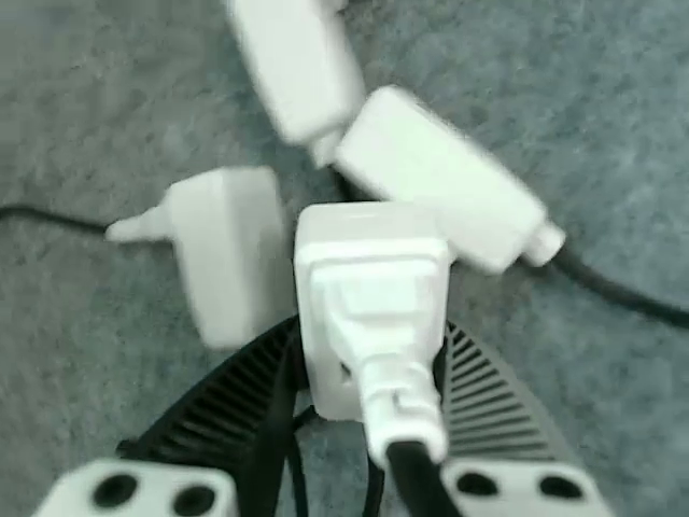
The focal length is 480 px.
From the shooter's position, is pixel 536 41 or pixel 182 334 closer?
pixel 536 41

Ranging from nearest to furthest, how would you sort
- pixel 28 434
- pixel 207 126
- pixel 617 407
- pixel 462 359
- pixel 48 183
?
pixel 462 359 < pixel 617 407 < pixel 207 126 < pixel 48 183 < pixel 28 434

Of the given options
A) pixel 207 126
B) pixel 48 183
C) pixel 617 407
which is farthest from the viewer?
pixel 48 183

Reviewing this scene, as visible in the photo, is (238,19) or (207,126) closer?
(238,19)

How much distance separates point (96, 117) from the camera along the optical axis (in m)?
0.180

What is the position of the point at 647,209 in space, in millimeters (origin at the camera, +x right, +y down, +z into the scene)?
(73, -12, 118)

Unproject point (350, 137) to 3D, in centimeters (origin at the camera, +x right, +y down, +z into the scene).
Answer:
(0.1, -2.8, 11.4)

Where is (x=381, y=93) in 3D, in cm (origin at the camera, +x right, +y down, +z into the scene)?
(0.8, -3.7, 11.0)

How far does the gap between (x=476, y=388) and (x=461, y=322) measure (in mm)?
43

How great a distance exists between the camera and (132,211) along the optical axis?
0.586ft

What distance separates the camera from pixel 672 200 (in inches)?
4.57

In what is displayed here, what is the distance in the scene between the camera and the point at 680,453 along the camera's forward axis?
12.1cm

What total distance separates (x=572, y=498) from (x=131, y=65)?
179 mm

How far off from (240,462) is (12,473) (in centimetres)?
21.2

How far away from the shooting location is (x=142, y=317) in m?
0.183

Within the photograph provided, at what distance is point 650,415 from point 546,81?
88mm

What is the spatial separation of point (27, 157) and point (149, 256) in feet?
0.233

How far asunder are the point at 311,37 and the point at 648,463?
0.136 m

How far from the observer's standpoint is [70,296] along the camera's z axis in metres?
0.196

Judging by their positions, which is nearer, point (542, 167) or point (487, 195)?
point (487, 195)

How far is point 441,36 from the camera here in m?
0.132

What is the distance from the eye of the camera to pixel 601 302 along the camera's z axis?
12.4cm

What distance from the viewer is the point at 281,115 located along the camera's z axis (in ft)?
0.401
